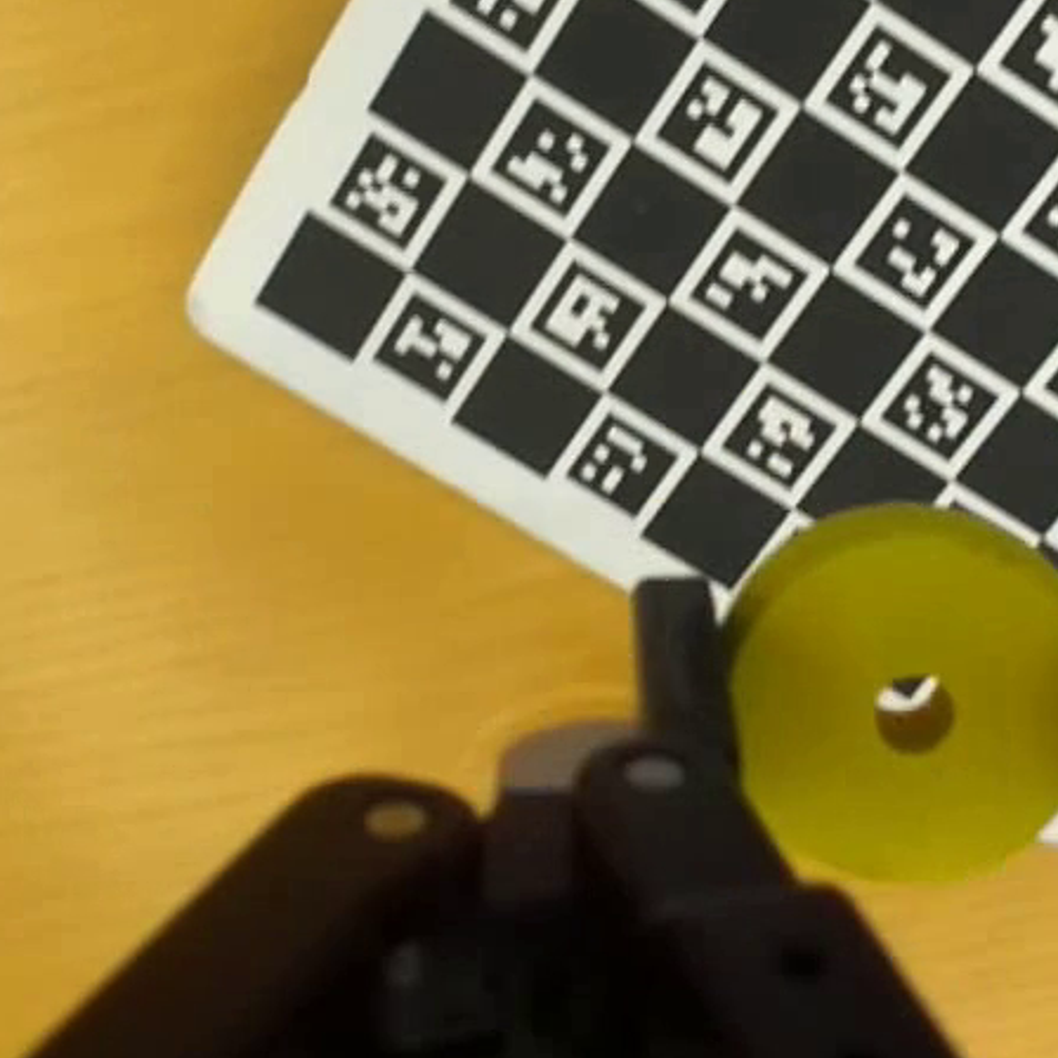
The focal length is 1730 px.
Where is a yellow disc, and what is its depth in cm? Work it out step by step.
Location: (917, 601)
Edge pixels: (896, 505), (931, 883)
Size in the image = √((931 − 896)² + (883 − 505)²) = 380 px
Actual size ≈ 3.7 cm
Distance from the camera = focal length × actual size / size in the image = 1730 × 3.7 / 380 = 16.8 cm
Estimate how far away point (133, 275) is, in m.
0.32
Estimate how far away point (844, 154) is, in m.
0.29
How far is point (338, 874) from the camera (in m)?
0.11
